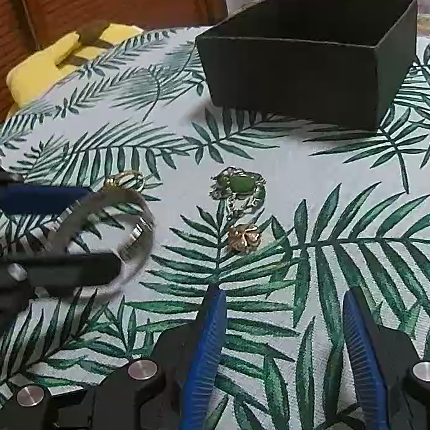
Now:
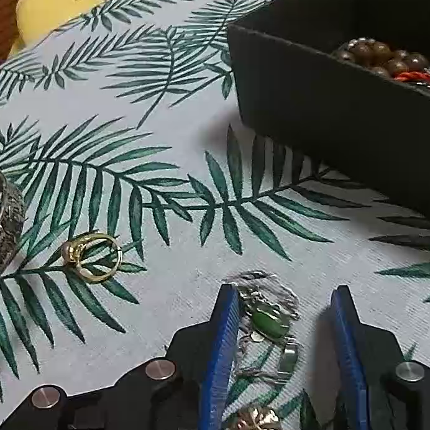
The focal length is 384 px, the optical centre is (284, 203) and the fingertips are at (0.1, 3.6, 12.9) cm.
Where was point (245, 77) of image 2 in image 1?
[211, 68]
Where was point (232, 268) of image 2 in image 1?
[217, 170]
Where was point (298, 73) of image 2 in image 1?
[242, 54]
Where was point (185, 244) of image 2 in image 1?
[186, 166]
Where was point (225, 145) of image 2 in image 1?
[204, 118]
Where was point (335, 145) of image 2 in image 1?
[274, 98]
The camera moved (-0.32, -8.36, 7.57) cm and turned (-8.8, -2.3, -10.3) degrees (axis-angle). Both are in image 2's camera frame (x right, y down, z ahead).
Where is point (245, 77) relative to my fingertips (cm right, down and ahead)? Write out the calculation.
Same point in image 1: (211, 68)
Lens distortion: too large to triangulate
Depth: about 16.2 cm
Right of the camera: about -1.7 cm
Down from the camera: about -5.6 cm
From the fingertips = (right, down, depth) - fingertips = (-1.7, -5.6, 16.2) - (0.1, 3.6, 12.9) = (-1.8, -9.2, 3.3) cm
If I closed now, would that point be between the fingertips? no
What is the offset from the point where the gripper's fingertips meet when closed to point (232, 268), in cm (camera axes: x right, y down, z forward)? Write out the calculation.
Same point in image 1: (217, 170)
Lens distortion: small
Without the rotation = (217, 170) rotated by (8.8, 2.3, 10.3) degrees = (244, 100)
Shift in y = 100 - 268 = -168 px
Pixels from centre = 100 - 203 = -103 px
Depth = (focal length * move down - pixels from centre * move ahead) / shift = (384 * (-8.36) - (-103) * 7.57) / (-168) = (-3210.24 - (-779.71)) / (-168) = -2430.53 / (-168) = 14.5 cm
Right of the camera = (x - centre x) * depth / focal length = (232 - 284) * 14.5 / 384 = -2.0 cm
Down from the camera = (y - centre y) * depth / focal length = (268 - 203) * 14.5 / 384 = 2.5 cm
From the fingertips = (right, down, depth) - fingertips = (-2.0, 2.5, 14.5) - (0.1, 3.6, 12.9) = (-2.1, -1.1, 1.6) cm
If I closed now, would that point be between the fingertips? no
